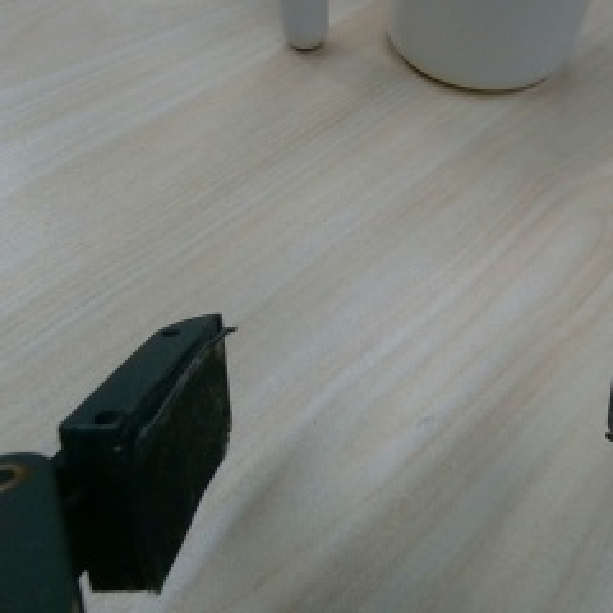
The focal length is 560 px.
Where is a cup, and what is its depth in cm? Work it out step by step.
Location: (491, 44)
Edge pixels: (397, 45), (573, 45)
Size in the image = 573 - 397 = 176 px
Physical size ≈ 6.2 cm
Depth = focal length × physical size / size in the image = 560 × 6.2 / 176 = 19.7 cm
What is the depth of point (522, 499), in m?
0.122
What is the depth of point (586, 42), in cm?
22.6
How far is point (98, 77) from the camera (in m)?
0.194
